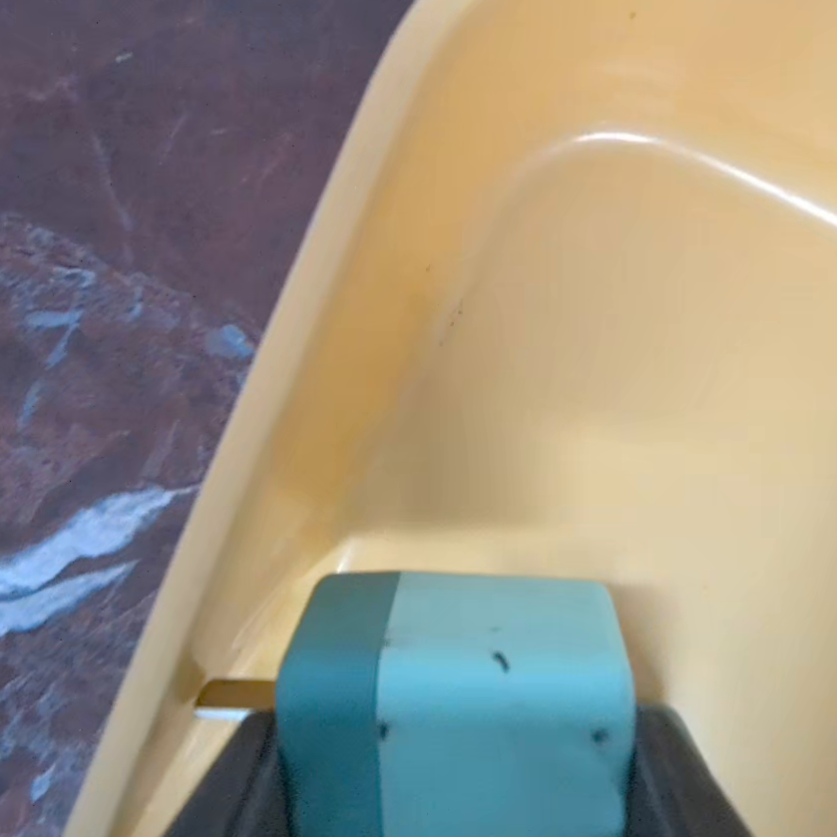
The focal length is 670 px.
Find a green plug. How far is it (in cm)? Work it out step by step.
Position in the image: (501, 744)
Opposite edges: (284, 768), (630, 772)
Size in pixels = √((630 − 284)² + (772 − 768)²) = 346 px
Actual size ≈ 4.3 cm
Distance = focal length × actual size / size in pixels = 670 × 4.3 / 346 = 8.3 cm
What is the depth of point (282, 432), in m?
0.090
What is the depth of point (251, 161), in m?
0.150
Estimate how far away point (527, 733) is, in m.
0.082
